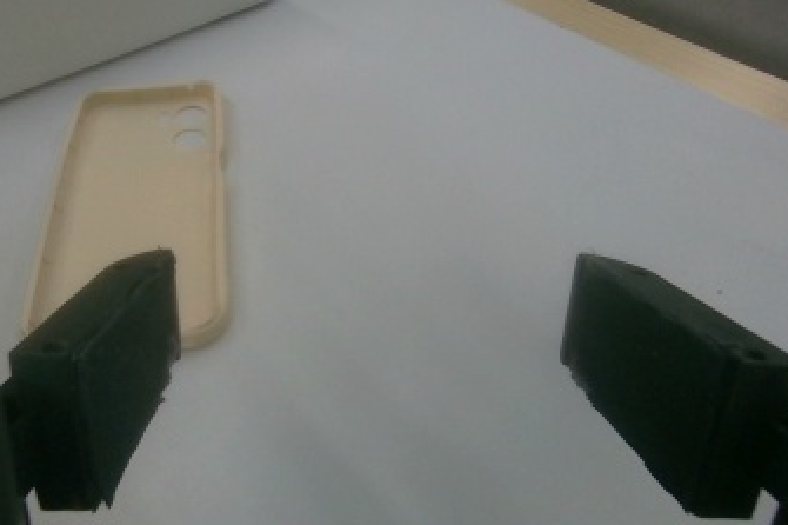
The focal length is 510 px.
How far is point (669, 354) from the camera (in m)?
0.07
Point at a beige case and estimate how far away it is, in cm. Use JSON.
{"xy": [137, 208], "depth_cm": 24.7}
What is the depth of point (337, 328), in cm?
20.9
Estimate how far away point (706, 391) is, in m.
0.07
